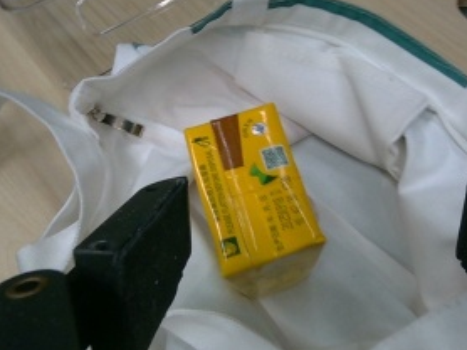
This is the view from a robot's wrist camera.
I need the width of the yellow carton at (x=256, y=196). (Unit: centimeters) 3.8 centimeters
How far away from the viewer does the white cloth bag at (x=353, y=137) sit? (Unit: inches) 9.9 inches
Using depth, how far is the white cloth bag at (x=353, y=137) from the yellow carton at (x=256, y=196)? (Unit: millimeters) 130 millimeters
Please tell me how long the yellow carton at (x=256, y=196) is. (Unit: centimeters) 6.1 centimeters
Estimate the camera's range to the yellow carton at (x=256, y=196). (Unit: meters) 0.139 meters
